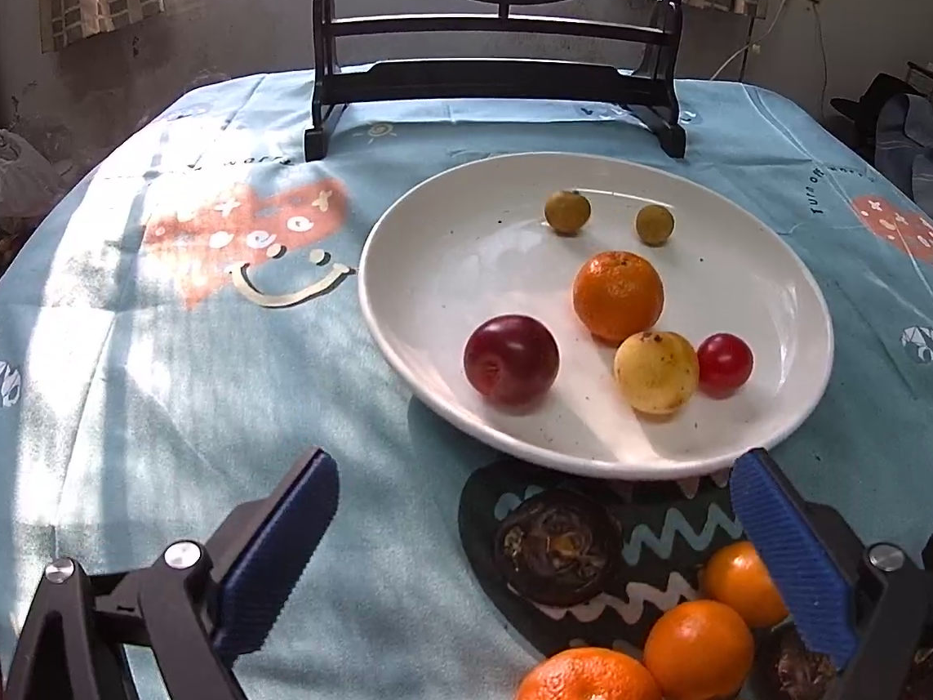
Question: Panning which way, right or left, would be sensible if you want the yellow fruit at (656, 372) centred in the shot?
Answer: Right

Question: Was the camera aimed too far left to have the yellow fruit at (656, 372) centred?
Answer: Yes

Question: Which way would a fan aimed from the dark red plum at (511, 360) at the red cherry tomato at (726, 366) push the air, right or left as seen by the camera?
Answer: Right

Question: Suppose the red cherry tomato at (726, 366) leans over sideways onto the dark red plum at (511, 360). Which side of the red cherry tomato at (726, 366) should be propped, left or right, camera's view?
Answer: Left

Question: Is the white plate at (795, 291)'s pixel x-coordinate less than half the image width?
Answer: No

